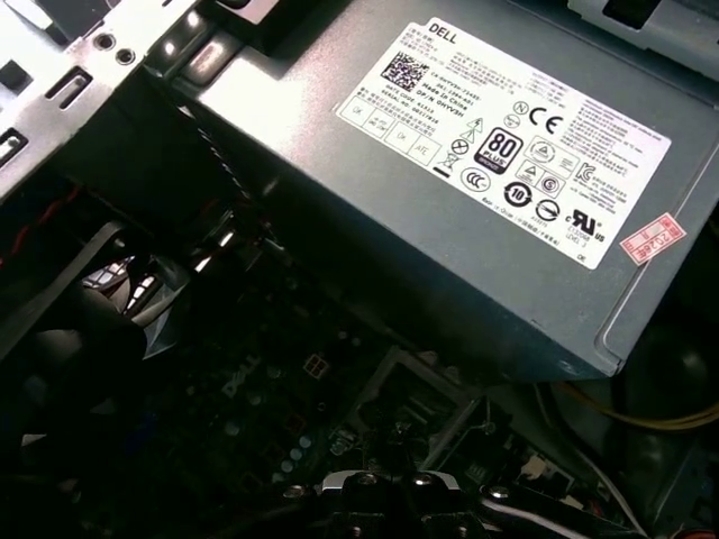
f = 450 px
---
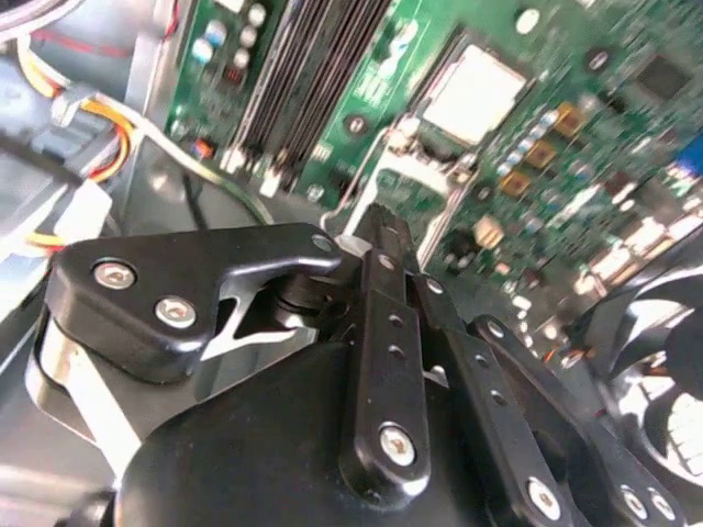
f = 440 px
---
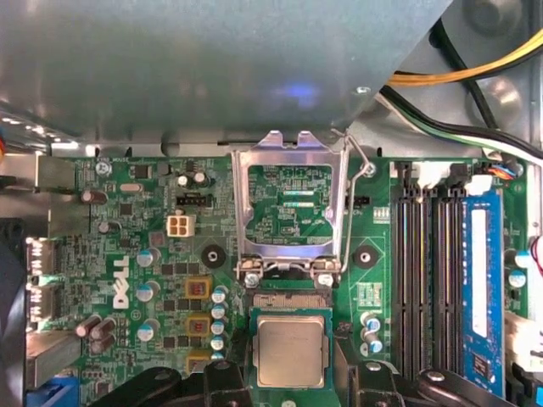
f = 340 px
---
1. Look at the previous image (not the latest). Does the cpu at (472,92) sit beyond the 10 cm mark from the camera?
Yes
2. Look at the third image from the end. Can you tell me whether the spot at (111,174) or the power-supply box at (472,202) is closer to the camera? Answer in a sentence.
It looks like the power-supply box at (472,202) is nearer.
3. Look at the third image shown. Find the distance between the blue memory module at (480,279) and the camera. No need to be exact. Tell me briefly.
Somewhere near 14 cm.
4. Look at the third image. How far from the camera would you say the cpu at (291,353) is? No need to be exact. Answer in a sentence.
It's about 15 cm away.
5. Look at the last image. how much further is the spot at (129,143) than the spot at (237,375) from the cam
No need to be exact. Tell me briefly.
Estimated 7 cm.
